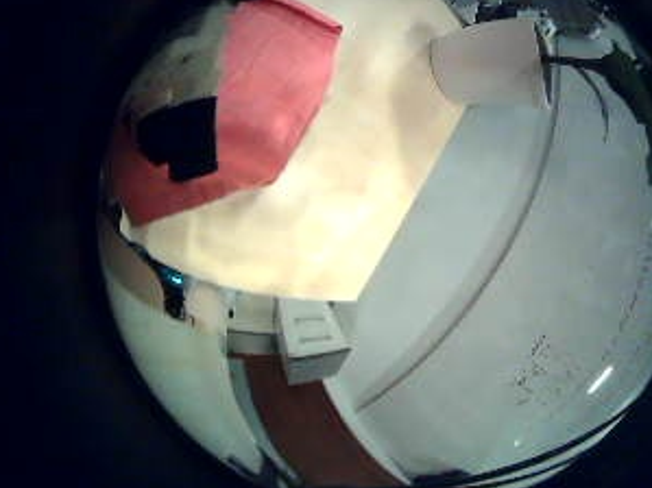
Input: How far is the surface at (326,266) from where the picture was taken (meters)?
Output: Depth: 0.347 m.
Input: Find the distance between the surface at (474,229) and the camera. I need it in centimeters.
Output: Around 48.1 cm.
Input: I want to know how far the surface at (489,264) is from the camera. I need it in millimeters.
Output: About 419 mm.
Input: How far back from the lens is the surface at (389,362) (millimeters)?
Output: Estimated at 802 mm.
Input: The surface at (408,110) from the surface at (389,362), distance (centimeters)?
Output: Roughly 112.8 cm.
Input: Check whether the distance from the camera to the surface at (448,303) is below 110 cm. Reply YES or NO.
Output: YES.
